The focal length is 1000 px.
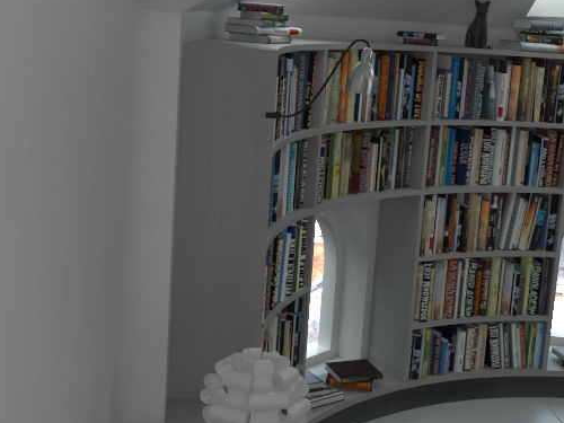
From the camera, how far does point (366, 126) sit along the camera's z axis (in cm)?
499

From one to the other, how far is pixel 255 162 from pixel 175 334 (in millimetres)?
731

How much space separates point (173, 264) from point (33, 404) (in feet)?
7.46

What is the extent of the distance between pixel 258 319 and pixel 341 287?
2.05 m

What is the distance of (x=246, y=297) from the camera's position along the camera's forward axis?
385 centimetres

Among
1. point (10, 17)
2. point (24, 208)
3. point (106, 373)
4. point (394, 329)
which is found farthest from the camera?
point (394, 329)

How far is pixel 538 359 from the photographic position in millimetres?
5922

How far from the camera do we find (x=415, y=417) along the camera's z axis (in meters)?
5.57

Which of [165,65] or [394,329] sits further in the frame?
[394,329]

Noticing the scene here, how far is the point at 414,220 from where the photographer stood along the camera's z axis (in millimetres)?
5440

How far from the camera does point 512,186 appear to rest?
5661 millimetres

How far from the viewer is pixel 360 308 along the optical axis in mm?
5807

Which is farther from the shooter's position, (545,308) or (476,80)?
(545,308)

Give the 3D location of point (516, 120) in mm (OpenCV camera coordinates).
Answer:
(1328, -519, 5587)

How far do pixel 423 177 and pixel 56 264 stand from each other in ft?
12.6

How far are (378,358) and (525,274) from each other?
100 centimetres

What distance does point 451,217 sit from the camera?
5.56 metres

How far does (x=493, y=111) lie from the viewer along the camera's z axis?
18.1 feet

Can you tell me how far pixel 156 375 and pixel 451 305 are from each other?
2504 mm

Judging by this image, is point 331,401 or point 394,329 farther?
point 394,329

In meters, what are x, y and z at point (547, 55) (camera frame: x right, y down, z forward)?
(1.49, -0.87, 5.49)

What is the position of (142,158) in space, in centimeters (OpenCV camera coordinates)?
(-47, -18, 345)

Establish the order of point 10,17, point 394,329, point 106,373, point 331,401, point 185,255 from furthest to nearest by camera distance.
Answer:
point 394,329 → point 331,401 → point 185,255 → point 106,373 → point 10,17
